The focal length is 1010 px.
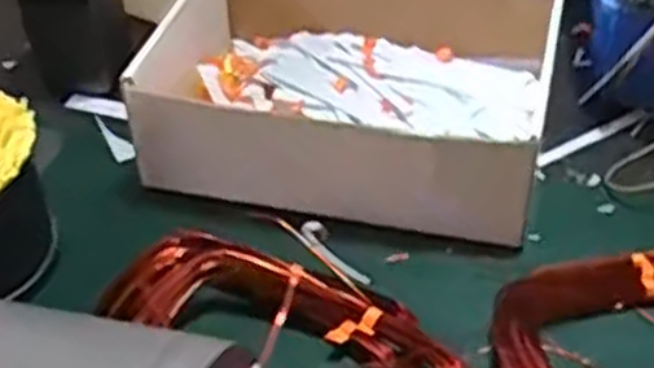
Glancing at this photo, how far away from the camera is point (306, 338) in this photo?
0.532 m

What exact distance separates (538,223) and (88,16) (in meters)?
0.334

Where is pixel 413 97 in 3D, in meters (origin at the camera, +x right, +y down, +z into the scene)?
(0.058, -0.057, 0.671)

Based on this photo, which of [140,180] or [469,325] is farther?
[140,180]

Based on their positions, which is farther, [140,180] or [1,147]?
[140,180]

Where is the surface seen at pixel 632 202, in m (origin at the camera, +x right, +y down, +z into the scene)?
(0.190, 0.012, 0.618)

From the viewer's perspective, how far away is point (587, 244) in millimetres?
592

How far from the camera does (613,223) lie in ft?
1.985

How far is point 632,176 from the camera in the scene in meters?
0.636

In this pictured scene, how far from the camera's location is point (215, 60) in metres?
0.711

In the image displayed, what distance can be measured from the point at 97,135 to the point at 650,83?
14.83 inches

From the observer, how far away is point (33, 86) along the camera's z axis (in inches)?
29.22

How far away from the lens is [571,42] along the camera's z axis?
75.2cm

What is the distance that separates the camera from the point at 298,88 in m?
0.675

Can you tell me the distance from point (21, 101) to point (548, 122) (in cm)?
33.6

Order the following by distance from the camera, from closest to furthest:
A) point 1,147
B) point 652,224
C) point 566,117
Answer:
point 1,147
point 652,224
point 566,117

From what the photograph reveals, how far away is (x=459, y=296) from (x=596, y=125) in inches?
7.49

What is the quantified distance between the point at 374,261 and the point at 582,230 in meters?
0.131

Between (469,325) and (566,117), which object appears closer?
(469,325)

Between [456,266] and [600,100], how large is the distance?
0.601 feet

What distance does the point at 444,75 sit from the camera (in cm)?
69.5

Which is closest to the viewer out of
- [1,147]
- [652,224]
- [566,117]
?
[1,147]

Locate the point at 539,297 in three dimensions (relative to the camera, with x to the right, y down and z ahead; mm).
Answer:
(116, 62, 547)
